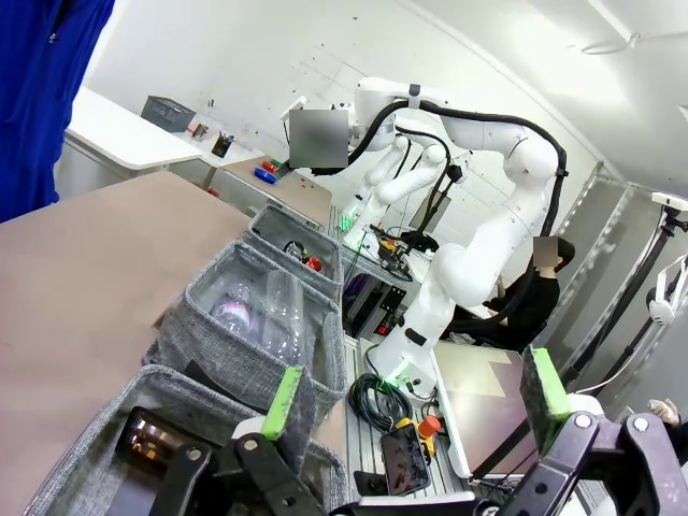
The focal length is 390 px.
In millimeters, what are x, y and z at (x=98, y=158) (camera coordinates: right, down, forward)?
(-720, -309, 958)

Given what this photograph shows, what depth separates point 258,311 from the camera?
0.554m

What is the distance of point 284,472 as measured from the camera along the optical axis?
0.282 feet

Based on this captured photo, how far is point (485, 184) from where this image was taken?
10.444 ft

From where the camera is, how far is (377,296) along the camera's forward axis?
2.507 metres

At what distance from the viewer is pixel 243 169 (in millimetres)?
2029

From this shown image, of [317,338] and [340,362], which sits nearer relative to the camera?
[340,362]

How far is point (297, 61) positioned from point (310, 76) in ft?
0.529

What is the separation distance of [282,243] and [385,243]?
1.375 metres

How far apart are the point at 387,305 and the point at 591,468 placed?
2.482 meters

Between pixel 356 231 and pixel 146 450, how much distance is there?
179.9 cm

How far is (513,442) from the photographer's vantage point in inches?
25.48

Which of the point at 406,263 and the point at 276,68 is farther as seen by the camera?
the point at 276,68

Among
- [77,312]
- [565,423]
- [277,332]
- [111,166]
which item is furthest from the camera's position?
[111,166]

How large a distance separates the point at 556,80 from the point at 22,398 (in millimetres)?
3182

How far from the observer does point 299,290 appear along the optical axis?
62.5cm

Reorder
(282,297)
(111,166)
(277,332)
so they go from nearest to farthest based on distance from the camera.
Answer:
(277,332) → (282,297) → (111,166)

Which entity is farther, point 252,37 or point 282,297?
point 252,37

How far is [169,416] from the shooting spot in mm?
346

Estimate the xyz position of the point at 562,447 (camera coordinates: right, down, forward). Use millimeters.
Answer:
(55, 46, 79)

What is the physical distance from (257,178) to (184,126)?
52.7 centimetres

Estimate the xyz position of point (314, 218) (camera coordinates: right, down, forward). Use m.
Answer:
(-0.153, -0.234, 2.013)

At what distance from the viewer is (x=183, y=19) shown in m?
2.308
